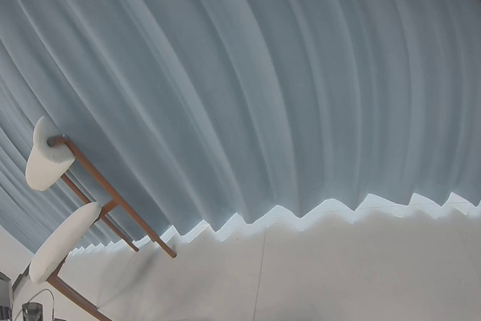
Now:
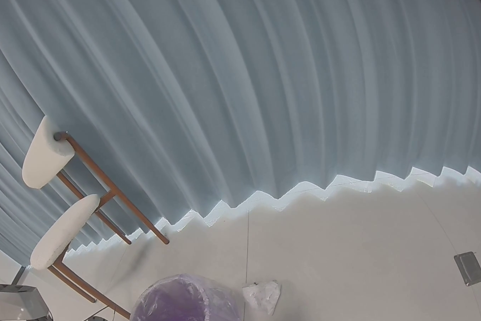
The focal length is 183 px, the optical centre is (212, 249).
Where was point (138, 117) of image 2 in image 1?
[142, 118]
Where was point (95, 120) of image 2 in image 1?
[97, 120]
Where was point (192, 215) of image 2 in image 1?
[204, 226]
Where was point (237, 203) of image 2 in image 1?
[254, 219]
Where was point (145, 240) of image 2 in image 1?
[152, 249]
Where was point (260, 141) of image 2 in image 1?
[283, 151]
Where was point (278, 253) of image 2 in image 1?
[294, 285]
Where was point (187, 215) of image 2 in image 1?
[199, 225]
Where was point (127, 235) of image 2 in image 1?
[135, 241]
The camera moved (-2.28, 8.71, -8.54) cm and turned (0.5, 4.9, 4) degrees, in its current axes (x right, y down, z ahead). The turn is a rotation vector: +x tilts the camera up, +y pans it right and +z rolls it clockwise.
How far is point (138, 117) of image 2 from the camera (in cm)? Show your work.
Match in image 1: (142, 118)
Lens distortion: too large to triangulate
Depth ≈ 54.8 cm
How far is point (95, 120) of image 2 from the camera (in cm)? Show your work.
Match in image 1: (97, 120)
Lens distortion: too large to triangulate
Depth ≈ 56.8 cm
